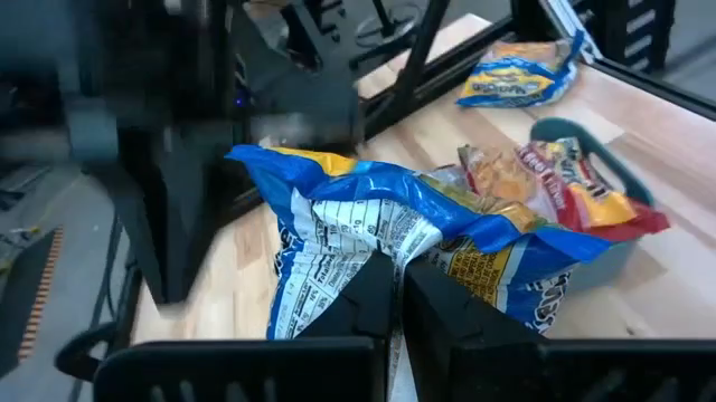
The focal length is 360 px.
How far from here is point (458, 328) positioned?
6.1 centimetres

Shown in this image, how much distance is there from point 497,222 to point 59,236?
3.855 m

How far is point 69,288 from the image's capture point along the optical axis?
2357 millimetres

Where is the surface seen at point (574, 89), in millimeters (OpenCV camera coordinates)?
(261, -141, 440)

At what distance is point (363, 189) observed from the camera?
0.109 m

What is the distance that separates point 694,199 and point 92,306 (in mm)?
2667

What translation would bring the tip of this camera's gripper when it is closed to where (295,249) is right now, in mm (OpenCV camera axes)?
(-32, -4, 10)

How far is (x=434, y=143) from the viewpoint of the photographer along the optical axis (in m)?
0.488

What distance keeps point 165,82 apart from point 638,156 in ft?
1.337

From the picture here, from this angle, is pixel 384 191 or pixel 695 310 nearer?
pixel 384 191

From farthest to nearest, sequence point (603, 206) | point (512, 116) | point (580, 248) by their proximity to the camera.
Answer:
point (512, 116), point (603, 206), point (580, 248)

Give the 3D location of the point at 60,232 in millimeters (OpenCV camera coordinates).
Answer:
(-2519, 238, 3003)

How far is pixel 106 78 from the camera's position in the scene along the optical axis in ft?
0.430

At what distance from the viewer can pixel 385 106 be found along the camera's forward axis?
0.540 m

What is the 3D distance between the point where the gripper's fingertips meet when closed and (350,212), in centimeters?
2.1

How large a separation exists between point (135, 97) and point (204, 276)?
0.449 m

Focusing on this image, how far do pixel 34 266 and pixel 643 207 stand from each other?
381.2 cm

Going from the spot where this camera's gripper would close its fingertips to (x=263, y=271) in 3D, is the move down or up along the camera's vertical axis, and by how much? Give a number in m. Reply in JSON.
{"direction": "down", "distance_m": 0.071}

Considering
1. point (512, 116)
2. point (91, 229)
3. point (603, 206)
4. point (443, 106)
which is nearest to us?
point (603, 206)

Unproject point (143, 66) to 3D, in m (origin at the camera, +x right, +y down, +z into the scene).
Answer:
(-0.080, -0.051, 0.133)

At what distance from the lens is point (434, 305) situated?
71mm

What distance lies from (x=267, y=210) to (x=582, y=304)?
42.7 cm

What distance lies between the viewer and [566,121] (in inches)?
12.13

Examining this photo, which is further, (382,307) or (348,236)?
(348,236)

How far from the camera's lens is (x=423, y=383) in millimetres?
78

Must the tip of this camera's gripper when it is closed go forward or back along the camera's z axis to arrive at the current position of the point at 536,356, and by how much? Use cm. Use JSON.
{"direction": "back", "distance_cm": 7.3}
